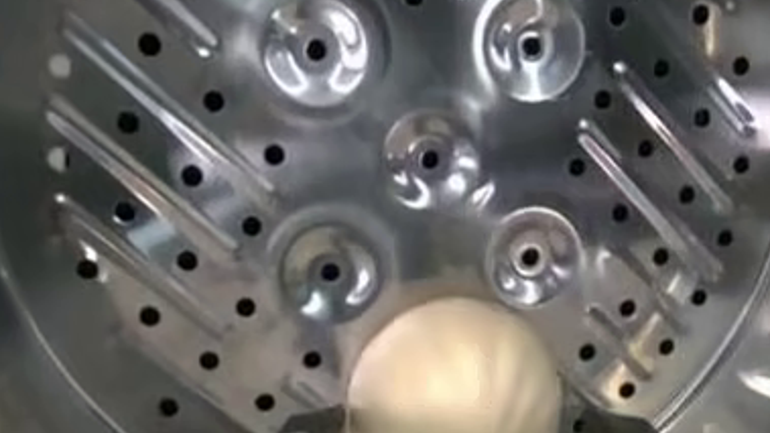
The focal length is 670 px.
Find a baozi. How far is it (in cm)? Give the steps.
Position in the image: (450, 397)
Edge pixels: (349, 390), (562, 393)
Size in the image = √((562 − 349)² + (393 − 390)²) = 213 px
Physical size ≈ 7.7 cm
Distance = focal length × physical size / size in the image = 670 × 7.7 / 213 = 24.2 cm
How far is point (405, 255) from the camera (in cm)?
22.7
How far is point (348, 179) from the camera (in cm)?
21.9
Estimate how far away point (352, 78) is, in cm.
21.2
